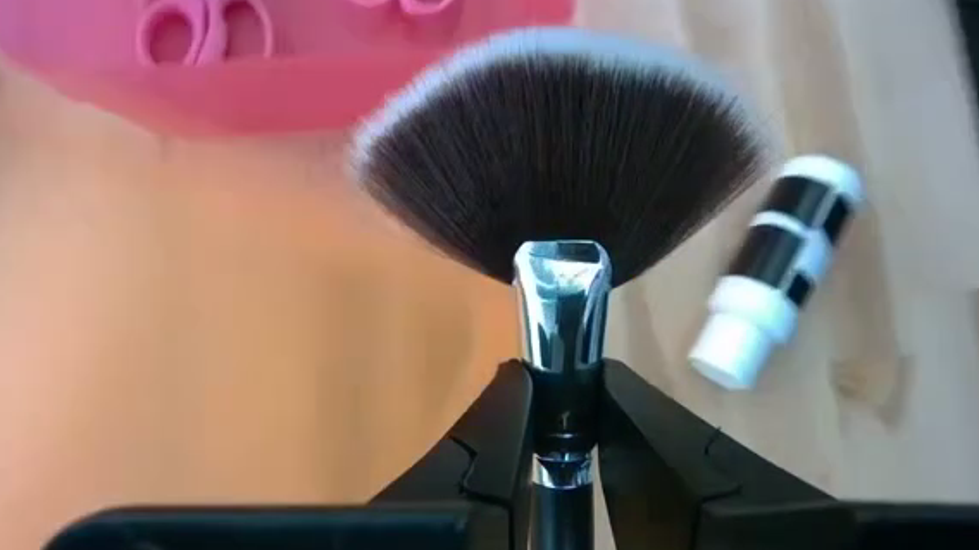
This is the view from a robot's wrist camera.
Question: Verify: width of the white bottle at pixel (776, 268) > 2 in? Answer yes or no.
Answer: no

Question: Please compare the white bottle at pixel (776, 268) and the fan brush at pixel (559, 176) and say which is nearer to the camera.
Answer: The fan brush, it seems.

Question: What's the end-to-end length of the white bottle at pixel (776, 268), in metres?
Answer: About 0.102 m, I think.

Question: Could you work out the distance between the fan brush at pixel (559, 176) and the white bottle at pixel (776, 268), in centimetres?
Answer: It's about 15.2 cm.

